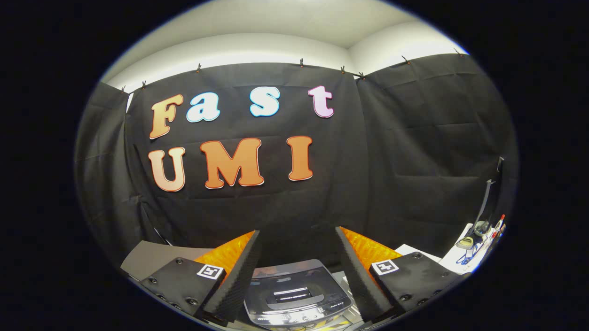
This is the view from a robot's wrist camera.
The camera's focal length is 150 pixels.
Q1. distance from the spot at pixel <385, 176> to the black cloth booth wall located at <414, 150>?
A1. About 34.3 centimetres apart.

Q2. Out of the black cloth booth wall located at <414, 150> and the spot at pixel <330, 226>, which is closer in?
A2. The black cloth booth wall located at <414, 150> is the nearer one.

Q3. What distance is the spot at pixel <420, 177> from the camera at?
A3. Close to 80.8 centimetres.

Q4. From where this photo was taken, how far away is the spot at pixel <212, 128>?
A4. Roughly 82.0 centimetres from the viewpoint.

Q5. How far away does the spot at pixel <344, 140> sit from the point where this was shot?
A5. 111.1 centimetres or so.

Q6. Is the spot at pixel <332, 259> more than 200 centimetres from where the picture was taken? (yes/no)
A6. No.

